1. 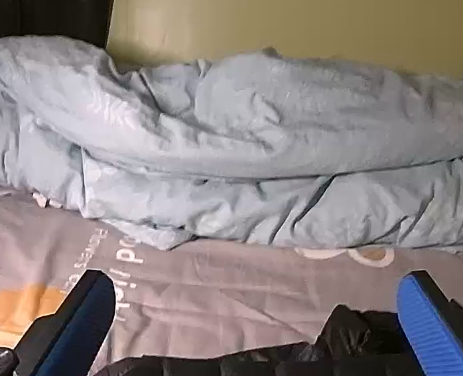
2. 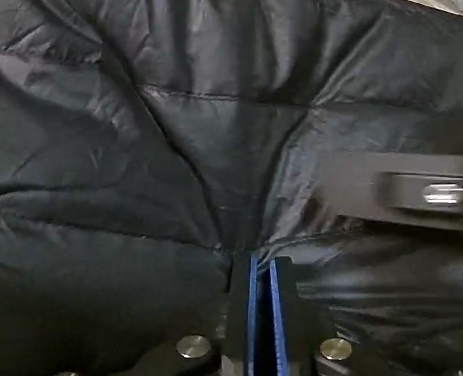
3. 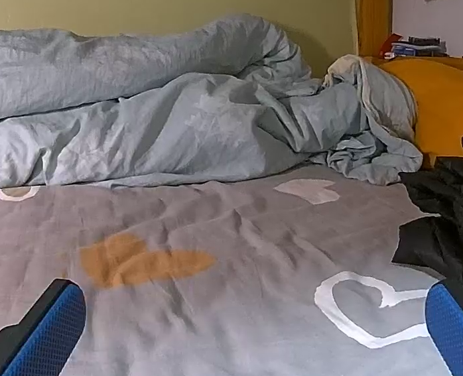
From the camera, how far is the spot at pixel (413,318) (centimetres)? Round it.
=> Approximately 28 centimeters.
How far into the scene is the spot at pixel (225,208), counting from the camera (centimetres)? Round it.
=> The spot at pixel (225,208) sits about 55 centimeters away.
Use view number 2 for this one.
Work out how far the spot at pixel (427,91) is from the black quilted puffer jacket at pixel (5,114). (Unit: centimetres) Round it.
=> Roughly 16 centimeters.
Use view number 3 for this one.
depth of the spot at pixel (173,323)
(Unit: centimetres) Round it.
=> I'd say 30 centimeters.
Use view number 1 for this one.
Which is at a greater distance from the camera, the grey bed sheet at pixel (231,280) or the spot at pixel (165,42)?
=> It's the spot at pixel (165,42).
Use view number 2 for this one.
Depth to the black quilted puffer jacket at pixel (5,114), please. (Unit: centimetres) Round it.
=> Roughly 9 centimeters from the viewpoint.
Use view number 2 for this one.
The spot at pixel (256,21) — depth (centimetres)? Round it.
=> 13 centimeters or so.
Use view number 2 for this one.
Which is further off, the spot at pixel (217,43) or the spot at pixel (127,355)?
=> My answer is the spot at pixel (217,43).
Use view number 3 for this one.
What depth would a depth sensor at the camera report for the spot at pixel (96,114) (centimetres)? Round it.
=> I'd estimate 63 centimeters.
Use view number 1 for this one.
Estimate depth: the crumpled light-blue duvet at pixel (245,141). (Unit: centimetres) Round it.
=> 59 centimeters, roughly.
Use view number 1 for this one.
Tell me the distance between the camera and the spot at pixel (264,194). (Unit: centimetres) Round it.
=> Roughly 61 centimeters.
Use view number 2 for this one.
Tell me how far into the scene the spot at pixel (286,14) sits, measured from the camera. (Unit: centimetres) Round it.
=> 13 centimeters.
